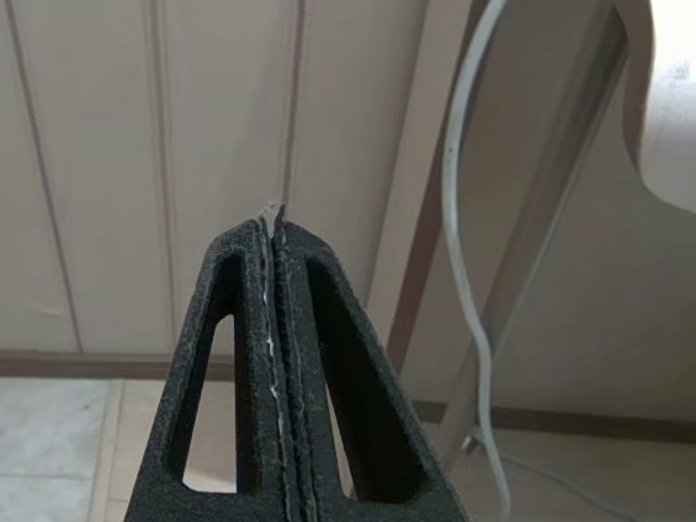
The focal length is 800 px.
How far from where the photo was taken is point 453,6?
20.83 inches

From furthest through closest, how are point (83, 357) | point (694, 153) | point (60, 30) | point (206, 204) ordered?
1. point (83, 357)
2. point (206, 204)
3. point (60, 30)
4. point (694, 153)

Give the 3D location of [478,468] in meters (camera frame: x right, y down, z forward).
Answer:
(0.143, 0.238, 0.948)

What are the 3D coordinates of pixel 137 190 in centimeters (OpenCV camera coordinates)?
(-20.3, -6.8, 74.6)

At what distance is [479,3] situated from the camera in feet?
1.552

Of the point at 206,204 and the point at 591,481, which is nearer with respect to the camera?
the point at 206,204

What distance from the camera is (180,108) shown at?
2.250 feet

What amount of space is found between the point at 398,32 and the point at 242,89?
0.444 ft

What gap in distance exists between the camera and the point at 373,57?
67.2 cm

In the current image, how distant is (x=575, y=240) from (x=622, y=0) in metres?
0.522

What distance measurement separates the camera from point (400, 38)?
66.3cm

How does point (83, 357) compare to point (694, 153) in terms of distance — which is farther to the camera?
point (83, 357)

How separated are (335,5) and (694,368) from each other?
0.577 m

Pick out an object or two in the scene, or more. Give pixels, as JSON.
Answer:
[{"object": "white cord", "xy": [451, 187]}]

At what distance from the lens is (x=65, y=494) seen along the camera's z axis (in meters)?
0.829

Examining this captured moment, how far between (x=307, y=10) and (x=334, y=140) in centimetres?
13.2

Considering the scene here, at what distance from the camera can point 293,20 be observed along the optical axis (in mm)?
640

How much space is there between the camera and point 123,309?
866 millimetres
